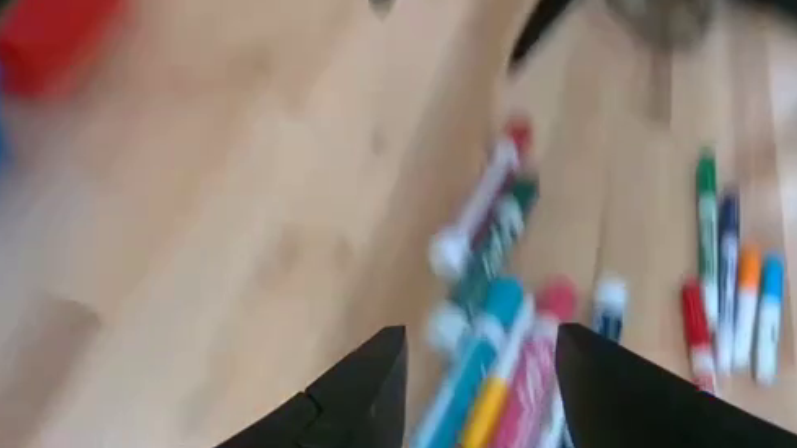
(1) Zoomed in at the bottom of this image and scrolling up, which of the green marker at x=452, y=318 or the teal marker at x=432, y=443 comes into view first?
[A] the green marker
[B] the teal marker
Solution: [B] the teal marker
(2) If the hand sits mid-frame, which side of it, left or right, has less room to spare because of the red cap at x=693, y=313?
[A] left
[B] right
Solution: [B] right
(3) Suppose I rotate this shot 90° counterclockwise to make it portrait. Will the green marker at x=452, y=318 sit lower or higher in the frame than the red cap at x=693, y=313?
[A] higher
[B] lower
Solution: [B] lower
